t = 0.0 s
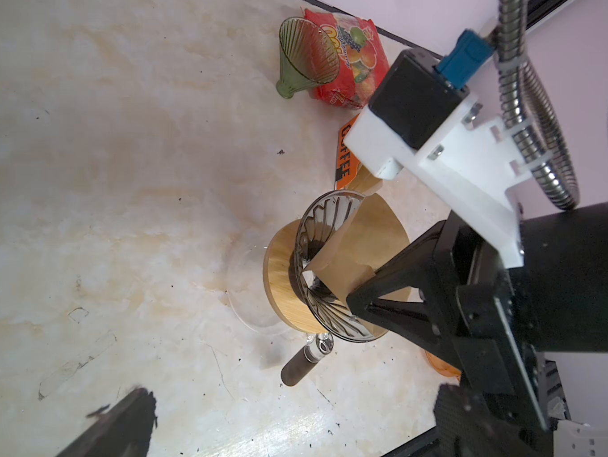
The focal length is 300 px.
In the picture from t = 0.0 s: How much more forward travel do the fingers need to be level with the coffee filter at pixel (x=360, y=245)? 12.7cm.
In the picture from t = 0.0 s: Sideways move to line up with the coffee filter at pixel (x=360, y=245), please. Right 5.1cm.
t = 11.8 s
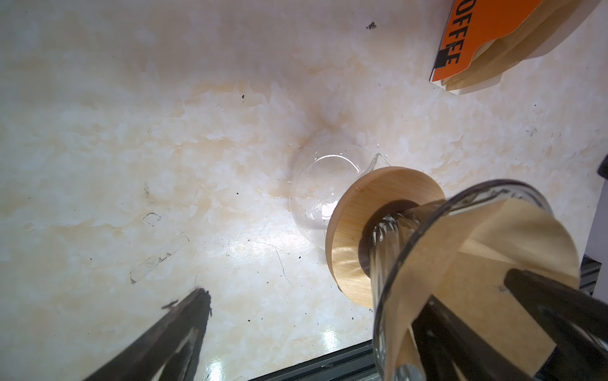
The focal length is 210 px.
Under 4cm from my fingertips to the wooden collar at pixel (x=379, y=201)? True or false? False.
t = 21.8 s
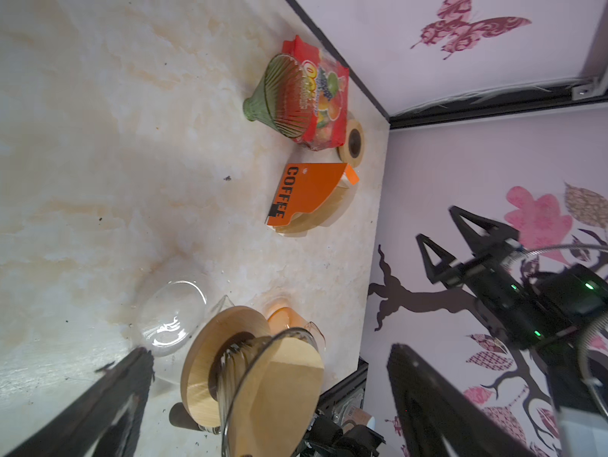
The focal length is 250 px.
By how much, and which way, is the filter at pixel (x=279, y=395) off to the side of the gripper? Right 1.1cm.
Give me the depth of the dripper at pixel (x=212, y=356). 22.0cm.
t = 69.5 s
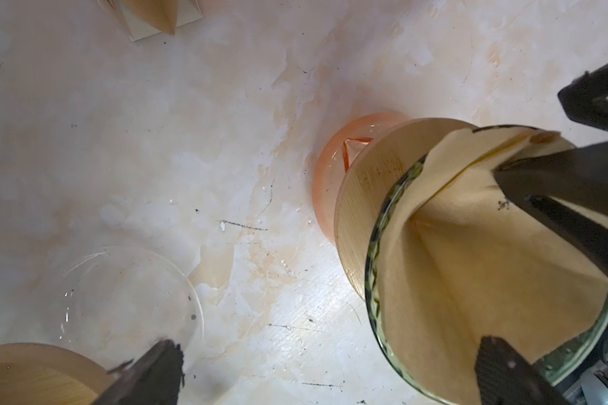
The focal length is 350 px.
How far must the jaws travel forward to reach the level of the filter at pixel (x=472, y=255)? 7.0cm.
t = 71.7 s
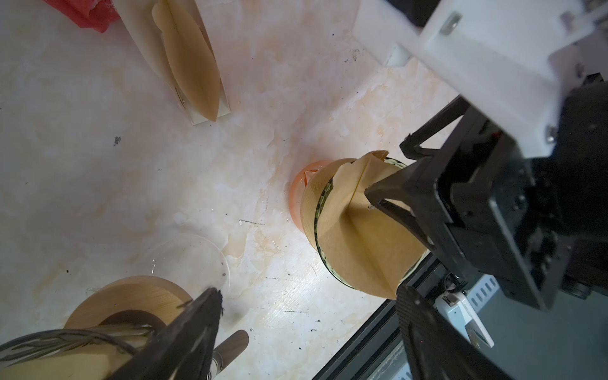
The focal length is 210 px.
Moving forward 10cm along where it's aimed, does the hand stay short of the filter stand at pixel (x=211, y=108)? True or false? True.
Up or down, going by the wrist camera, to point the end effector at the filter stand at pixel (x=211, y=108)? Up.
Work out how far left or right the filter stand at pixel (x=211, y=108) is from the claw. Left 11.1cm.
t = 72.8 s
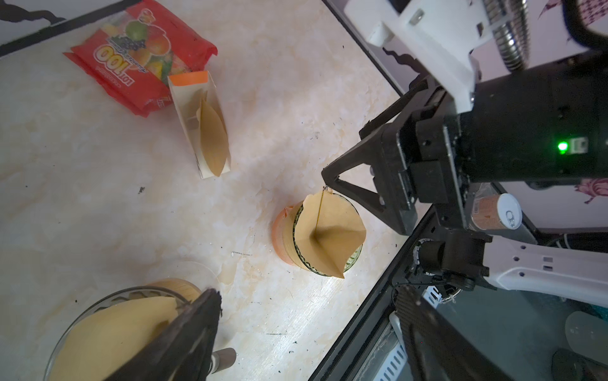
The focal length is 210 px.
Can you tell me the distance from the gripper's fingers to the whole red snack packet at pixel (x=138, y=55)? 44.2cm.
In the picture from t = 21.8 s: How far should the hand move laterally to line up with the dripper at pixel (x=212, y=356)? Left 4.7cm.
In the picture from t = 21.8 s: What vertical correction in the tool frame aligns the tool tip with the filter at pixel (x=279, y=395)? Down 15.3cm.
